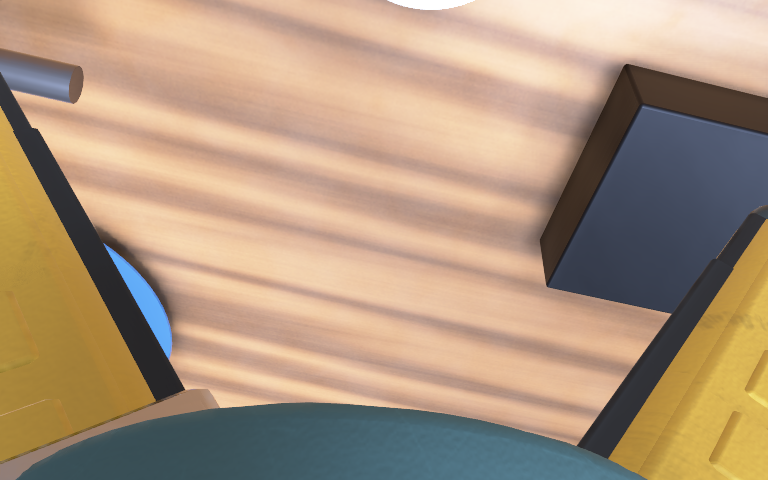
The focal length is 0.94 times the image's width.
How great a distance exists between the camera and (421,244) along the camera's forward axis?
0.48 meters

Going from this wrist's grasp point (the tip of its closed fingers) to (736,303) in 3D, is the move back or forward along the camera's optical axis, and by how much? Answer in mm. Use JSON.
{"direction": "back", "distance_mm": 26}

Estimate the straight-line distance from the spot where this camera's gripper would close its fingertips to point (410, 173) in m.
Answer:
0.33

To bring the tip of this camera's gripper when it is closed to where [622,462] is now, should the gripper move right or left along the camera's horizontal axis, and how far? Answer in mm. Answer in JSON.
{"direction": "right", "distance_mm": 24}

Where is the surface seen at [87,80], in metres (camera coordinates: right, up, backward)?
(-0.171, 0.092, -0.419)

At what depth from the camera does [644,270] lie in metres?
0.42

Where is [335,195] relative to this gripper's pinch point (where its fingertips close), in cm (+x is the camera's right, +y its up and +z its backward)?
(-3.0, 2.2, -34.2)

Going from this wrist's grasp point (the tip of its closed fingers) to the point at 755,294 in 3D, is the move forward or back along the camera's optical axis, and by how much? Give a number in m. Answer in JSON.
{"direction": "back", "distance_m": 0.025}

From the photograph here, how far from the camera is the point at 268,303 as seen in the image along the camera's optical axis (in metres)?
0.53

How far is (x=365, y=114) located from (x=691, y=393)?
0.36m

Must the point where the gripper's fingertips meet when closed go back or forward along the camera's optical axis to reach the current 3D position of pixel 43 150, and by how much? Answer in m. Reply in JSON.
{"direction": "back", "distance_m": 0.030}

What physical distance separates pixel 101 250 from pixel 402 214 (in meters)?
0.39

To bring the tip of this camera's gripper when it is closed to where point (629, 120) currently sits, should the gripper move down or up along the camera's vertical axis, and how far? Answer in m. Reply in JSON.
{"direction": "up", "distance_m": 0.054}

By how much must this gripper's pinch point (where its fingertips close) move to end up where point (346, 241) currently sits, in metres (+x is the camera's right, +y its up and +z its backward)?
(-0.024, -0.007, -0.366)

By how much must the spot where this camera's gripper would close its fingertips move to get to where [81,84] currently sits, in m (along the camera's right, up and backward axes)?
(-0.143, 0.068, -0.229)

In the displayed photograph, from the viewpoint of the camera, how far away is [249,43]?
1.302ft

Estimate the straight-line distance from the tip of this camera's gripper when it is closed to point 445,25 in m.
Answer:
0.29

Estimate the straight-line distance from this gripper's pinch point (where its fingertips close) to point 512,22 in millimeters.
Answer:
290

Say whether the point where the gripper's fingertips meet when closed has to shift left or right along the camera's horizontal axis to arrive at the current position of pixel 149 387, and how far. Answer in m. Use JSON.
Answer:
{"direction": "left", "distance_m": 0.021}

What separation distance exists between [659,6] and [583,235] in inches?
4.96
